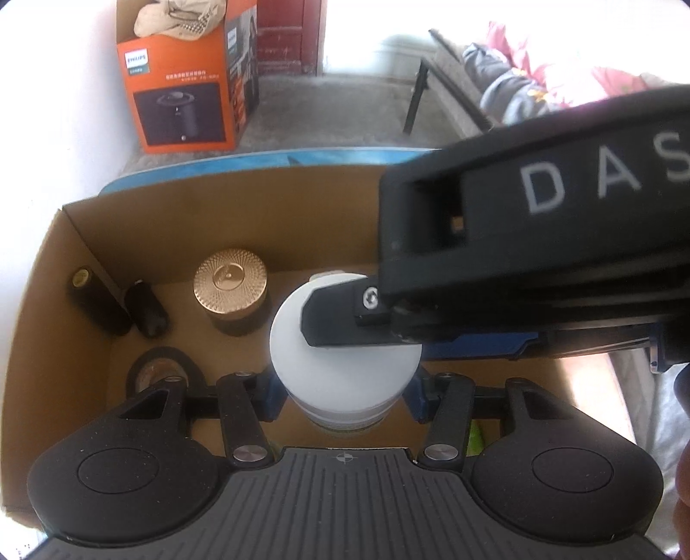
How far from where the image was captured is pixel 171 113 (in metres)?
0.884

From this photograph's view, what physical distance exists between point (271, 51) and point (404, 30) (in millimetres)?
709

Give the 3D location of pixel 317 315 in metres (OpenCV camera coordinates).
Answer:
(-0.010, 0.007, 0.097)

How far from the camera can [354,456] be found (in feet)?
0.207

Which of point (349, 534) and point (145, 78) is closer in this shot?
point (349, 534)

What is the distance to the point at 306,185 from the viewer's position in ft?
0.678

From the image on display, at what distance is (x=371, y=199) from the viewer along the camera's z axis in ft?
0.741

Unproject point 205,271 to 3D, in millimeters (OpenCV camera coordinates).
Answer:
(-106, -15, 219)

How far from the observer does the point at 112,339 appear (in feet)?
0.725

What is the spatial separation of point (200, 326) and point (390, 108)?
1.448m

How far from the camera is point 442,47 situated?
0.791 metres

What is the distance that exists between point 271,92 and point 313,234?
4.801 ft

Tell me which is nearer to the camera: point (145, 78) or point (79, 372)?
point (79, 372)

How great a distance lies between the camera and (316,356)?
10.7 centimetres

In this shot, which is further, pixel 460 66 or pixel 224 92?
pixel 224 92

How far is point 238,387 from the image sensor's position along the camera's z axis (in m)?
0.093

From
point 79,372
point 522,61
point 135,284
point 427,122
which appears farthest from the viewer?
point 427,122

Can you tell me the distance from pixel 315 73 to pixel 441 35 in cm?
91.8

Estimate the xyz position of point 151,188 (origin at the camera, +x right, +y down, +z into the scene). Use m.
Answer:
(-0.132, -0.068, 0.176)

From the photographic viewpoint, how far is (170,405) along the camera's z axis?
76 mm

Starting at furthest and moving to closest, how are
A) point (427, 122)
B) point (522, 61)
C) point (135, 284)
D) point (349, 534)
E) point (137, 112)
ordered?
point (427, 122)
point (137, 112)
point (522, 61)
point (135, 284)
point (349, 534)

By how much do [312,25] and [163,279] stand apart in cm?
164.9
